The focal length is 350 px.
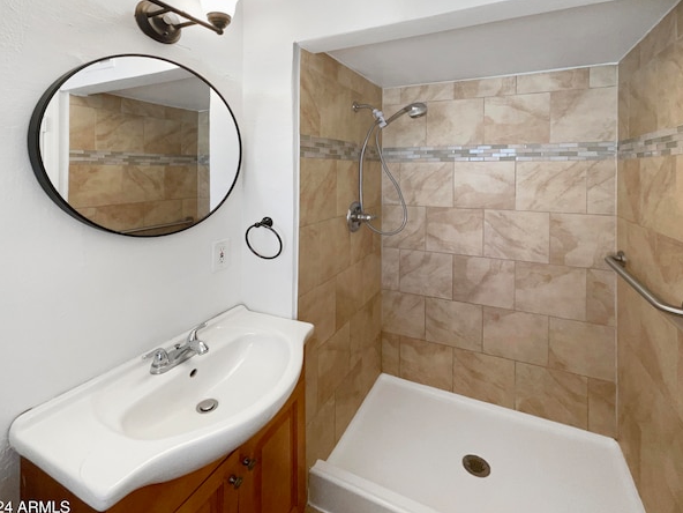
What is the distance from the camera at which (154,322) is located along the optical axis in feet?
4.08

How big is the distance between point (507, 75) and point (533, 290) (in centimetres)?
126

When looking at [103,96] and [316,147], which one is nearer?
[103,96]

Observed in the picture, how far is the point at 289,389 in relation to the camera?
3.42 ft

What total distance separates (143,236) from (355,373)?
1485 mm

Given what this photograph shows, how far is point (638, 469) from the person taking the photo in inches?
64.4

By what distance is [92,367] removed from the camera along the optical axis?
3.51 ft

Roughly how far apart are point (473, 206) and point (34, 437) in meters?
2.18

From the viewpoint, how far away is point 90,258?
1.04 m

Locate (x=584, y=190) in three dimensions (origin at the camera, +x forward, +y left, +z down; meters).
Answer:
(1.93, -1.34, -0.36)

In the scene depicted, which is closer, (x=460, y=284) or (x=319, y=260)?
(x=319, y=260)

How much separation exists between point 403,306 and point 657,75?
173 cm

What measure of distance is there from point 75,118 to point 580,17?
180cm

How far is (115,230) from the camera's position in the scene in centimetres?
109

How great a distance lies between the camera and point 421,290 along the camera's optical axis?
2.40 m

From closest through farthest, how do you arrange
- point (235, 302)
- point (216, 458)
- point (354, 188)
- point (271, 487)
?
point (216, 458)
point (271, 487)
point (235, 302)
point (354, 188)

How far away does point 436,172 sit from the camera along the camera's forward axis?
2262 mm

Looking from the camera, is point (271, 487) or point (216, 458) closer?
point (216, 458)

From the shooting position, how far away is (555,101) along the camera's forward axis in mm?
1947

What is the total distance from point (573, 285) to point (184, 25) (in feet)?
7.23

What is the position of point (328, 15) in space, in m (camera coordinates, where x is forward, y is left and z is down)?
(1.35, 0.05, -0.92)

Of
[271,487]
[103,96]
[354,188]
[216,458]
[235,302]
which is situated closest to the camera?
[216,458]

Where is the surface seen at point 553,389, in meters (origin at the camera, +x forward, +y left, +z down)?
(2.10, -1.27, 0.80)
